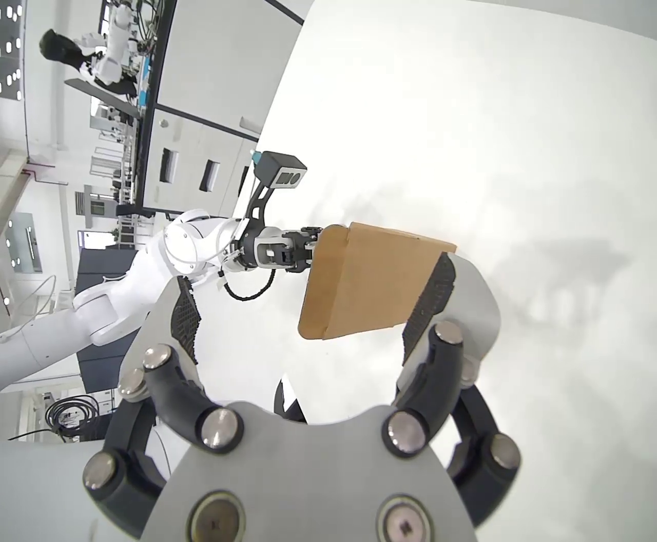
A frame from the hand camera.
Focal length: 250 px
Question: which one closer to camera, the spot at (x=52, y=293) or the spot at (x=368, y=404)?
Answer: The spot at (x=368, y=404)

Question: Which is closer: the spot at (x=56, y=356), the spot at (x=547, y=245)?
Answer: The spot at (x=547, y=245)

Question: Find the depth of the spot at (x=578, y=404).
Answer: 173 mm

Question: Is the separation between the spot at (x=393, y=358) and the camera under 400 mm? Reply YES or NO.
Answer: YES

Question: Compute the depth of the spot at (x=480, y=6) in camera coordinates.
Answer: 230 mm

Question: The spot at (x=393, y=358) from the spot at (x=480, y=6), distance?
Answer: 404 mm

Question: how far apart the spot at (x=56, y=356) and the spot at (x=547, y=245)
Answer: 722 mm

Question: Could you work out the distance between the spot at (x=368, y=404) and the spot at (x=578, y=404)?
Answer: 226 mm

